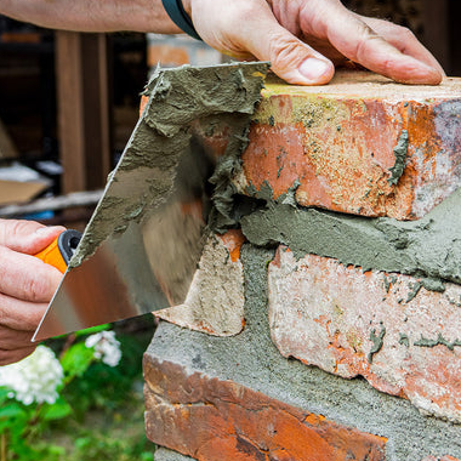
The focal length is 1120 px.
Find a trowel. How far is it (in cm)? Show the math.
Location: (159, 199)
Endpoints: (67, 333), (237, 63)
Span in pixels = sqrt((237 - 67)^2 + (333 - 63)^2) = 319 px
True span: about 16.8 cm
Distance from the camera = focal length * true span / span in pixels = 1120 * 16.8 / 319 = 59.0 cm
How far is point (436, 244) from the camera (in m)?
0.549
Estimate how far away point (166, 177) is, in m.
0.591
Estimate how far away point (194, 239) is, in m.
0.643
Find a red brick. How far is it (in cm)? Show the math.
Location: (214, 290)
Endpoints: (199, 330), (235, 231)
Span in pixels = sqrt((235 - 199)^2 + (330 - 231)^2) = 105 px
True span: about 6.3 cm
Distance from the camera = focal length * true span / span in pixels = 1120 * 6.3 / 105 = 67.2 cm
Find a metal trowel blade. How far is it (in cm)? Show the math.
Location: (137, 249)
Endpoints: (43, 339), (210, 154)
Span in pixels = sqrt((210 - 43)^2 + (339 - 154)^2) = 249 px
True span: about 13.4 cm
Distance from the camera = focal length * true span / span in pixels = 1120 * 13.4 / 249 = 60.3 cm
